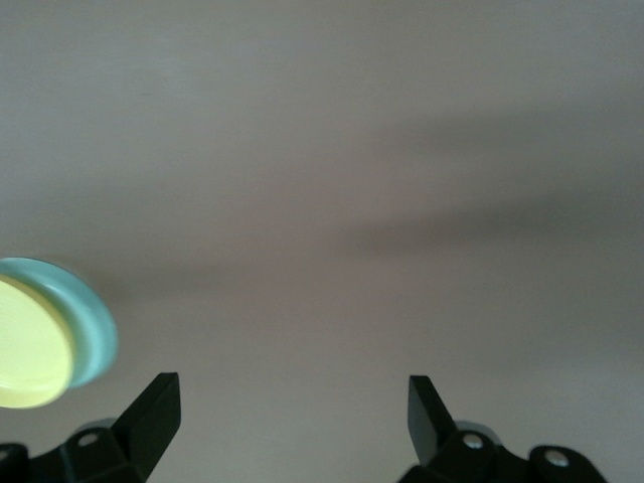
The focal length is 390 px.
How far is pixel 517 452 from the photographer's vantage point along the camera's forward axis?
0.507 meters

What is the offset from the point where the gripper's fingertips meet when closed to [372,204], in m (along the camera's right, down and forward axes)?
(0.059, -0.098, 0.230)

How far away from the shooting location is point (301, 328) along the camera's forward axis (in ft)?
1.489

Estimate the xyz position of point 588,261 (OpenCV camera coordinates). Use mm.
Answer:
(277, 19, 405)

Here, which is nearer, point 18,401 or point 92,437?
point 92,437

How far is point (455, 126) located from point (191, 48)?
25.1 centimetres

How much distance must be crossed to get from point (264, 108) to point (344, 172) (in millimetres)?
97

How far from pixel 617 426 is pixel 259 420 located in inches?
17.86

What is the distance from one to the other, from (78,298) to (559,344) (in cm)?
55.0

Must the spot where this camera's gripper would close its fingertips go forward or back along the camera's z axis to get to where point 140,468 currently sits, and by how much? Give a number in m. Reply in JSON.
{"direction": "back", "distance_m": 0.045}

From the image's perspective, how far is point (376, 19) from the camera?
0.334 metres

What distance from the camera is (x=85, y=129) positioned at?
0.381m

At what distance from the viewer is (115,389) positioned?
503 millimetres

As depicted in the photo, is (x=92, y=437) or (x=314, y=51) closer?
(x=92, y=437)

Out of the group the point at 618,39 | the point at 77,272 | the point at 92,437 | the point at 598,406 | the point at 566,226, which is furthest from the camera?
the point at 598,406

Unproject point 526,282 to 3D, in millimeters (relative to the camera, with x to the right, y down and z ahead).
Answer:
(218, 42, 417)

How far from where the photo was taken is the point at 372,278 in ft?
1.395

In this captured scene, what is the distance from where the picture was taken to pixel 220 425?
516 millimetres

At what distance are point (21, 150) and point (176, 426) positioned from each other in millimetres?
389

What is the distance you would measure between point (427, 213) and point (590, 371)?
0.285m

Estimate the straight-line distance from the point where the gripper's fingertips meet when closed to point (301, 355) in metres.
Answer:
0.314

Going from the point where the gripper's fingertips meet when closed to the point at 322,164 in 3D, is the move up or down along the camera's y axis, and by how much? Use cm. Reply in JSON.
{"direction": "up", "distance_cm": 13.7}

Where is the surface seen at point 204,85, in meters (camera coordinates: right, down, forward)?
(-0.111, -0.147, 0.360)

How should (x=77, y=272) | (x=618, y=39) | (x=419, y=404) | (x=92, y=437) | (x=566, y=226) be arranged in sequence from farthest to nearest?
(x=77, y=272) > (x=566, y=226) > (x=618, y=39) > (x=419, y=404) > (x=92, y=437)

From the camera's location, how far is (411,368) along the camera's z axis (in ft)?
1.531

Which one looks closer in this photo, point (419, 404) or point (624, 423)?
point (419, 404)

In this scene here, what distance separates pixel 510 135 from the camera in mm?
362
